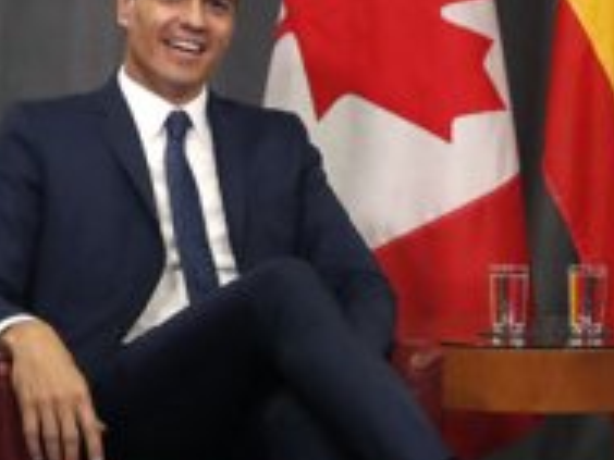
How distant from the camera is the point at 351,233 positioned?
309 cm

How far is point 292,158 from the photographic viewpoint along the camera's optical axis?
10.3ft

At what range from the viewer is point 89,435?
2592 millimetres

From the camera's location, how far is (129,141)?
3037 millimetres

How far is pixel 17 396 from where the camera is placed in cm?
262

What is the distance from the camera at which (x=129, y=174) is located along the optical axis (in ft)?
9.87

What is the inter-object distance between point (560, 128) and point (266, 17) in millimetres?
1055

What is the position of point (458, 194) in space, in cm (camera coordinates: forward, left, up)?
(387, -28, 7)

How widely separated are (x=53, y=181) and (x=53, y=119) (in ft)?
0.33

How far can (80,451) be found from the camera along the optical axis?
2.62 m

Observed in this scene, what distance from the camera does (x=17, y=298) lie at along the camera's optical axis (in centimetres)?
290

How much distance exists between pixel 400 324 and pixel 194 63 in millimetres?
699

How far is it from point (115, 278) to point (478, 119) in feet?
3.70

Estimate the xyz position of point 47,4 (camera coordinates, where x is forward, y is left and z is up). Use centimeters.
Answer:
(483, 57, 50)

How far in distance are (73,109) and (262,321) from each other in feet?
1.76

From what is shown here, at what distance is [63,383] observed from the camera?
2586 millimetres

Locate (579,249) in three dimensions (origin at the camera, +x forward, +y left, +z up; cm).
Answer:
(396, -52, -4)

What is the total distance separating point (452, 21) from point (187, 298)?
110cm
